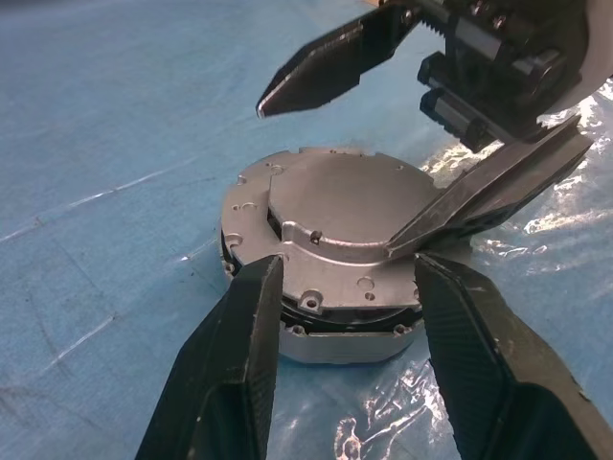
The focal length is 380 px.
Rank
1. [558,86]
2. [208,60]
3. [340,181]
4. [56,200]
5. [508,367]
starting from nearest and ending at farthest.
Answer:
1. [508,367]
2. [558,86]
3. [340,181]
4. [56,200]
5. [208,60]

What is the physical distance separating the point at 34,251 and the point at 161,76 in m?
0.166

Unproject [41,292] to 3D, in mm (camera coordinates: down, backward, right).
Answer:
(25, -154, -109)

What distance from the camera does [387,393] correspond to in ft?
0.458

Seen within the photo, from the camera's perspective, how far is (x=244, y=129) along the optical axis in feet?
0.794

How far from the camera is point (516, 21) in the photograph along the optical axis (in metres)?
0.111

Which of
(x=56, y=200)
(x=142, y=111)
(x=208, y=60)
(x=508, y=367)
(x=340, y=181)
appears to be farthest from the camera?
(x=208, y=60)

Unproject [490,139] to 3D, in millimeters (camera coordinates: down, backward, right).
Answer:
(-36, -147, 73)

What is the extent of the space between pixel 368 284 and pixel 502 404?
2.47 inches

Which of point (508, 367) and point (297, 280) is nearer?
point (508, 367)

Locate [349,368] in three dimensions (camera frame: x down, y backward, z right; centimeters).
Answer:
(5.2, -14.4, 1.7)

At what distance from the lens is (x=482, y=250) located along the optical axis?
0.189 m

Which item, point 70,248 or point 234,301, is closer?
point 234,301

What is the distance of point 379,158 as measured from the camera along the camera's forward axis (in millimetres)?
164

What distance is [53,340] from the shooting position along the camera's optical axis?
0.142 metres

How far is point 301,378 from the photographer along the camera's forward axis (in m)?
0.140

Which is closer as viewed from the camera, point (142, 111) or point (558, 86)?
point (558, 86)

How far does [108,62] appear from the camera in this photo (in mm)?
283

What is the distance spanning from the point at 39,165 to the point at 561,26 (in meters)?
0.241

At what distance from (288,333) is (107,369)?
7.1cm

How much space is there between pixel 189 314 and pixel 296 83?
0.100 metres

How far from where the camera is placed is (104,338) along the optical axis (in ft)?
0.472

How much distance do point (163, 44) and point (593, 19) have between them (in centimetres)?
29.9
